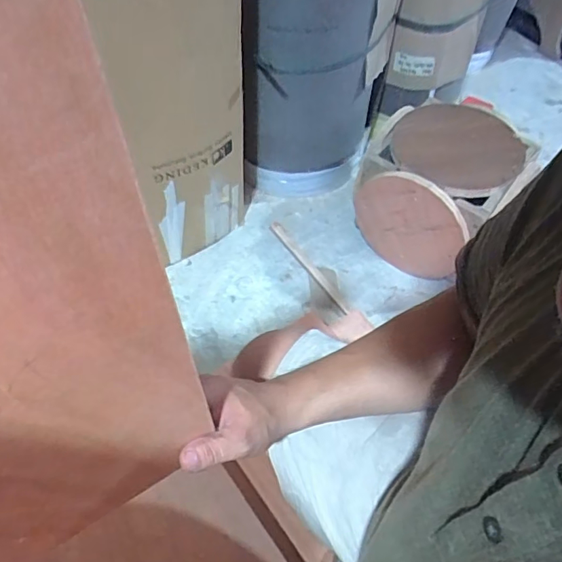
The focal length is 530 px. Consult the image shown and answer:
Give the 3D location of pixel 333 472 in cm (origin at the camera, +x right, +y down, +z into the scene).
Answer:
(5.3, 19.4, 53.9)

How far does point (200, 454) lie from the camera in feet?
1.399

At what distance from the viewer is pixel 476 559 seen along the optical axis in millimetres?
269

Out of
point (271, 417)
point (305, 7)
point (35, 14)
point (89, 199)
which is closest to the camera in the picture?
point (35, 14)

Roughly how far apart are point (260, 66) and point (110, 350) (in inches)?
37.57

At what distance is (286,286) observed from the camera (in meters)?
1.244

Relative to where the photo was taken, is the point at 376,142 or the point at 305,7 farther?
the point at 376,142

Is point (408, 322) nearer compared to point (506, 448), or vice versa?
point (506, 448)

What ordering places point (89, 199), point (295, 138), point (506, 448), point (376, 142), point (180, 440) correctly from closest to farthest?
point (89, 199) → point (506, 448) → point (180, 440) → point (376, 142) → point (295, 138)

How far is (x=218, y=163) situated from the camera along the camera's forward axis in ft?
3.697

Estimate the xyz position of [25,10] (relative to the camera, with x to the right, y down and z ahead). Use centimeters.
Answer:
(-7.1, -7.5, 14.7)

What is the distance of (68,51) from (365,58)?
1.166 metres

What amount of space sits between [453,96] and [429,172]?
522 millimetres

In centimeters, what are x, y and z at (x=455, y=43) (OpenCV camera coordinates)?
(44.6, -60.5, 135.4)

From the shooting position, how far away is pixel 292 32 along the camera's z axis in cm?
108.9

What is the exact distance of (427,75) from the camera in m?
1.387

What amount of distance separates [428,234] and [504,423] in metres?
0.912

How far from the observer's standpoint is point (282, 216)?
1.382 m

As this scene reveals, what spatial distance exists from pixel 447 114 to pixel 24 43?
1228mm

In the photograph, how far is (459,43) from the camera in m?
1.362

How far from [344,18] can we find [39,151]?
3.594ft

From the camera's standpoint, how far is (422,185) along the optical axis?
108.5 centimetres
